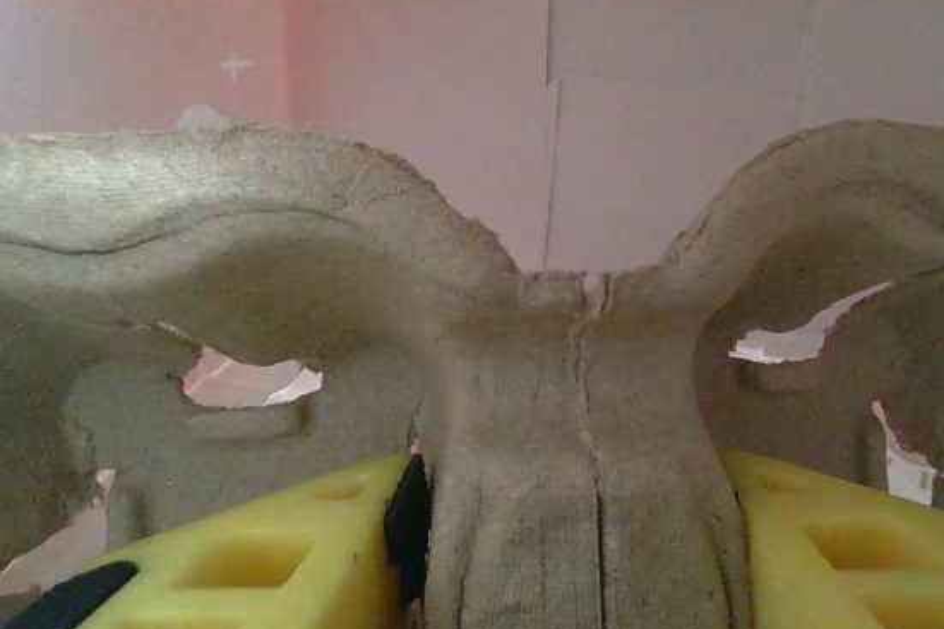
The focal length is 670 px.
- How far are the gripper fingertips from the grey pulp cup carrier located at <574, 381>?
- 28 mm, roughly.
